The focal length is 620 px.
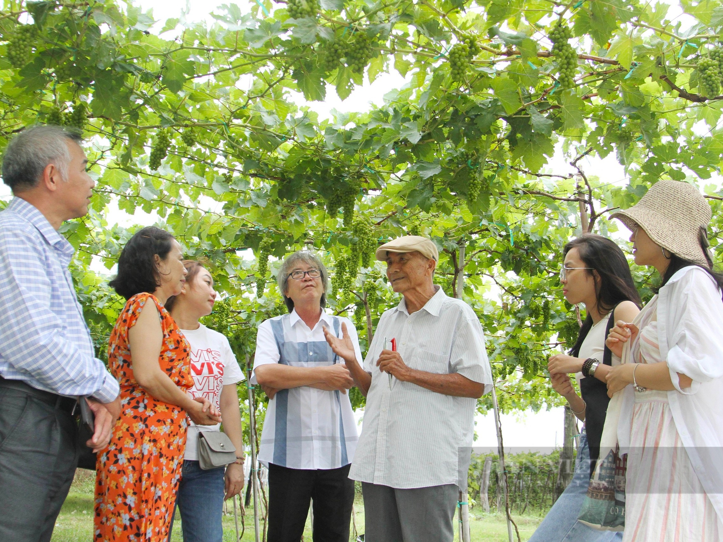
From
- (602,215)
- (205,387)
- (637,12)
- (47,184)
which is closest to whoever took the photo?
(47,184)

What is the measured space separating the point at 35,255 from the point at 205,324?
6847mm

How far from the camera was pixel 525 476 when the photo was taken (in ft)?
52.1

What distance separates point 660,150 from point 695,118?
0.31 metres

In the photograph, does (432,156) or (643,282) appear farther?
(643,282)

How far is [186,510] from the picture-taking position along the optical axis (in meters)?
2.94

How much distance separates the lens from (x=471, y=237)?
19.0 ft

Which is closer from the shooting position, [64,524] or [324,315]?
[324,315]

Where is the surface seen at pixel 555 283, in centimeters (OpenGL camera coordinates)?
(205, -14, -657)

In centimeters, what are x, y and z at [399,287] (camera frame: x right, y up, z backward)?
(20, -9, -331)

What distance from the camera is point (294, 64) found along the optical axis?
9.96ft

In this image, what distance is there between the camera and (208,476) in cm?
299

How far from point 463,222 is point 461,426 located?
2.61 metres

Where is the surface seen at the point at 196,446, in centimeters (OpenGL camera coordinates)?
(-79, -84, -296)

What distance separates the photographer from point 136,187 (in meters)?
4.95

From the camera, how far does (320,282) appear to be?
376 centimetres

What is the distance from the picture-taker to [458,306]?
3.15 m

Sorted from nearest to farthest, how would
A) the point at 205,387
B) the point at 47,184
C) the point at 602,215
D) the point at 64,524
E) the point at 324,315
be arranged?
the point at 47,184, the point at 205,387, the point at 324,315, the point at 602,215, the point at 64,524

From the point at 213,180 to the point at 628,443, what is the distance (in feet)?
11.0

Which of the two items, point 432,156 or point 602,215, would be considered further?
point 602,215

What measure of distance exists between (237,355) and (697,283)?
8167 millimetres

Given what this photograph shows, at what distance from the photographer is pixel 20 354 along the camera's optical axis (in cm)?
184

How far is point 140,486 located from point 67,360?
2.22ft
